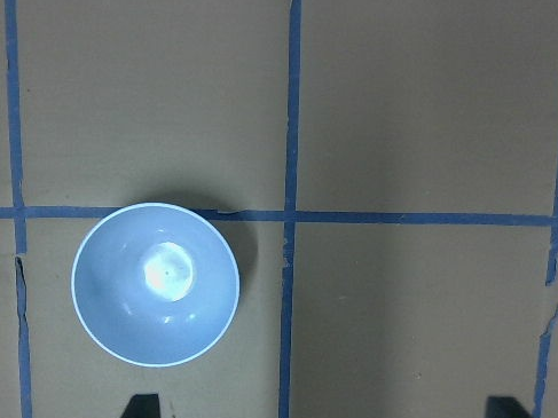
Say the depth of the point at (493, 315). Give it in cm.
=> 49.4
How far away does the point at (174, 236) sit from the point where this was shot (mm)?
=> 464
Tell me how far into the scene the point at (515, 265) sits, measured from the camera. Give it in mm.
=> 489
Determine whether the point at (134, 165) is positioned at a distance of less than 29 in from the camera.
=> yes
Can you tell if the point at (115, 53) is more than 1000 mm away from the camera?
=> no
